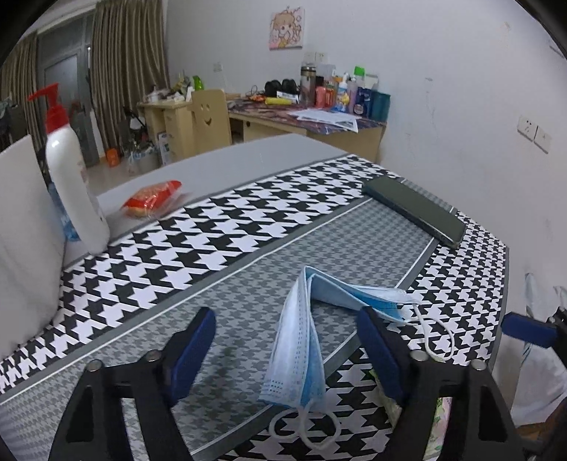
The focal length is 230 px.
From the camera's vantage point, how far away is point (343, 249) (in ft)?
0.722

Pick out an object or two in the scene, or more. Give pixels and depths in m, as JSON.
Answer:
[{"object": "houndstooth-patterned counter", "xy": [224, 228], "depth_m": 0.236}]

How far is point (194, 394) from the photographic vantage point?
10.8 centimetres

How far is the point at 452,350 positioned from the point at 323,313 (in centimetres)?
12.0

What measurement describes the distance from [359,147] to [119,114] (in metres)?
3.297

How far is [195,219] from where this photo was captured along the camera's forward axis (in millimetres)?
248

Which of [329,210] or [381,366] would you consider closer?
[381,366]

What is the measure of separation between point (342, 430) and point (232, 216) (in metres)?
0.230

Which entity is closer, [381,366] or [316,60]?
[381,366]

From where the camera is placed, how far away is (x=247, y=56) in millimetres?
1355

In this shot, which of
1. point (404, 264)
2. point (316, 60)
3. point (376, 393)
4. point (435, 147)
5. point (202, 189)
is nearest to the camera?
point (376, 393)

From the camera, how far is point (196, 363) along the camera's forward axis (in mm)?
77

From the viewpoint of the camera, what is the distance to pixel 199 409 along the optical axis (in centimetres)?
10.0

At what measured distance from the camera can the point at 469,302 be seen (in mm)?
167

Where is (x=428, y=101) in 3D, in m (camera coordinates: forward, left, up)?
(0.723, -0.625, 0.581)

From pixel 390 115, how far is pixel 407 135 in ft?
0.409

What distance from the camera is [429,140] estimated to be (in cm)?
80.4

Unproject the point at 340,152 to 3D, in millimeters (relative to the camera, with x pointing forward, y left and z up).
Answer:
(450, -120, 166)
